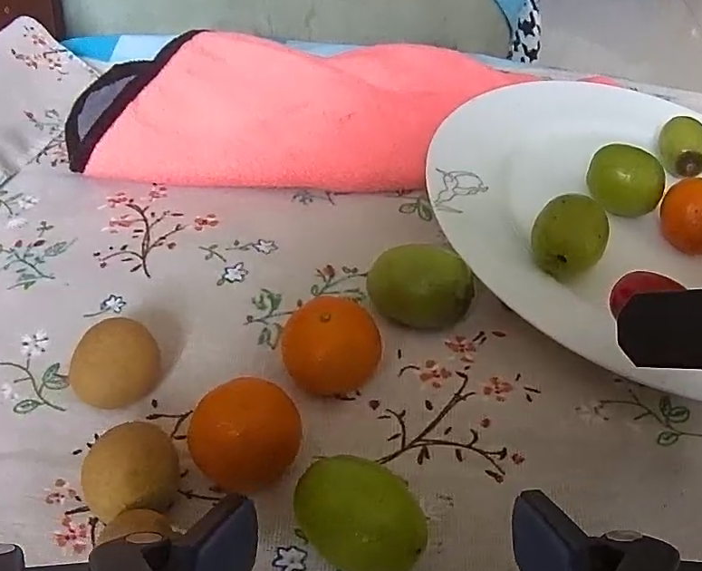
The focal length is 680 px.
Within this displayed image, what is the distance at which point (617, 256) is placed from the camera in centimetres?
25.6

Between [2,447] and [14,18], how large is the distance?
312mm

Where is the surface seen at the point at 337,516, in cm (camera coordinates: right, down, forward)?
(-0.4, 5.6, 16.0)

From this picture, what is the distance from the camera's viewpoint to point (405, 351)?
223mm

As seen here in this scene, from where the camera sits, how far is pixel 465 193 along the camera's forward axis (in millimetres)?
263

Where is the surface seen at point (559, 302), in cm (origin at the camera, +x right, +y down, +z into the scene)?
(7.1, 0.5, 22.6)

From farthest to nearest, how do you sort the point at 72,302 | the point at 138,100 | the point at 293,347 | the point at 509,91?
the point at 509,91 > the point at 138,100 > the point at 72,302 > the point at 293,347

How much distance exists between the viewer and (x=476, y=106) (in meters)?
0.309

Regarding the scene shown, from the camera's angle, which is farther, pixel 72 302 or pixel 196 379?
pixel 72 302

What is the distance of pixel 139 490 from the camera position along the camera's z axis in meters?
0.164

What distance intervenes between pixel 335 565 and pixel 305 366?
0.197 ft

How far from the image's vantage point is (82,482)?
0.169 m

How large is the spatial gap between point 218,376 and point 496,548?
0.102m

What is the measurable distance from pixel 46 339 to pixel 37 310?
17 millimetres

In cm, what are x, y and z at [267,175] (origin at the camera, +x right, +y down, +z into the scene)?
(-3.5, -4.7, 28.3)

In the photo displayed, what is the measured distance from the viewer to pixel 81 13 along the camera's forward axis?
0.444m

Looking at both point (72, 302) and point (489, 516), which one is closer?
point (489, 516)

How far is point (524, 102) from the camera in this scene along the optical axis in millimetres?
320

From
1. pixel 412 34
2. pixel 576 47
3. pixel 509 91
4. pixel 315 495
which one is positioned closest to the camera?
pixel 315 495

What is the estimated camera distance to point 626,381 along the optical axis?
8.39 inches

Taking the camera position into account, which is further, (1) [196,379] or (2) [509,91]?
(2) [509,91]

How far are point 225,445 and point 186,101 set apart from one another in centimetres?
17.6

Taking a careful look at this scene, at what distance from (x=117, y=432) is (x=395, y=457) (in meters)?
0.080
